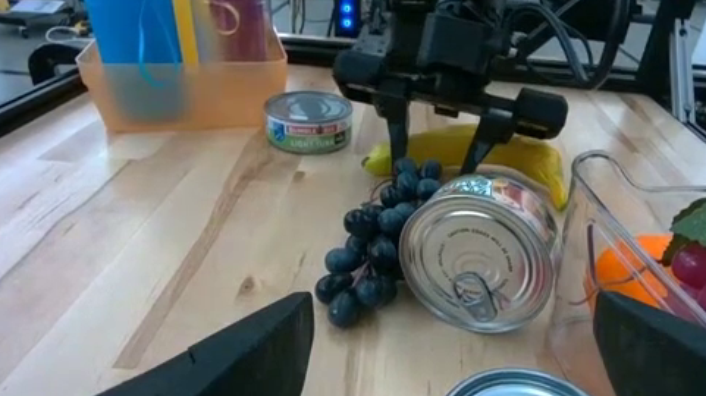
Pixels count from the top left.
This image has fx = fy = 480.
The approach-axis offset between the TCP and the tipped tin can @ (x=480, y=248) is 0.13 m.
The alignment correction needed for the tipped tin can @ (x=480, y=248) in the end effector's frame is 0.02 m to the right and 0.04 m down.
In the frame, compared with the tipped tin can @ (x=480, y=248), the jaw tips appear lower.
